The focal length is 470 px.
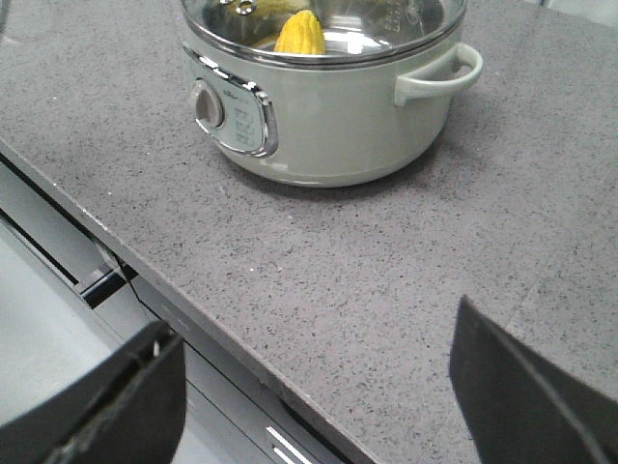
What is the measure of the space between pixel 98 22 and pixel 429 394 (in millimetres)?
630

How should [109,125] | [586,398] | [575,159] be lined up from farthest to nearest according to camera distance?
[109,125], [575,159], [586,398]

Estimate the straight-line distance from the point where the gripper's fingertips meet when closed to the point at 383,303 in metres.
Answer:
0.250

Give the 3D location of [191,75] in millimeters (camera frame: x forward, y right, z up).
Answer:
(392, -94, 119)

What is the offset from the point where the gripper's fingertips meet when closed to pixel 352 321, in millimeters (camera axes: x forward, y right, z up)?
(232, 31, -42)

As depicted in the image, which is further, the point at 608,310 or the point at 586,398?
the point at 608,310

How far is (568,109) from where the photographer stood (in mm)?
514

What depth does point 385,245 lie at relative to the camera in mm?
395

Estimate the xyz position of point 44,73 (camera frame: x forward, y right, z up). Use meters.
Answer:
(0.572, -0.311, 0.175)

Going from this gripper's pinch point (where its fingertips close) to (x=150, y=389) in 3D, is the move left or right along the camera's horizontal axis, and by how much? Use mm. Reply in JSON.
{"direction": "left", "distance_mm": 34}

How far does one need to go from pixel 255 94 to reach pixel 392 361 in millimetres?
212

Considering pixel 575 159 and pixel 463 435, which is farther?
pixel 575 159

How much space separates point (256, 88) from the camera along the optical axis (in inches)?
13.61

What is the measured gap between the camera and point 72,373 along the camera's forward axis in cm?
120.9

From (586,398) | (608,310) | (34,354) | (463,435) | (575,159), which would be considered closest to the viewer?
(586,398)

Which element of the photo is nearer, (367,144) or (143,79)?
(367,144)

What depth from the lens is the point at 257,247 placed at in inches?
15.54

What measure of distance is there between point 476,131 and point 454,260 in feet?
0.564

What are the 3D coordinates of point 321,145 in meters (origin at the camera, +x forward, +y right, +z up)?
(0.373, 0.012, 0.059)

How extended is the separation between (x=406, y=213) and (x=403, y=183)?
3.7cm

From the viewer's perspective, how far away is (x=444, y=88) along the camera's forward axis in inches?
13.18

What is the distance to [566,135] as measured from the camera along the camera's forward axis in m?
0.486

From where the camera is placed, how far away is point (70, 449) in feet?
0.220

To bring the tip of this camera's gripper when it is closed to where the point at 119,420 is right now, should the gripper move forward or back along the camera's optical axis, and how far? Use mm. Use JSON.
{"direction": "back", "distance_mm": 34}

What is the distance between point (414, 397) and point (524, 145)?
29.1cm

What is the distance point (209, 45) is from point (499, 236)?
0.278m

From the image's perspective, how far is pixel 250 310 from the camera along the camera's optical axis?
1.166 ft
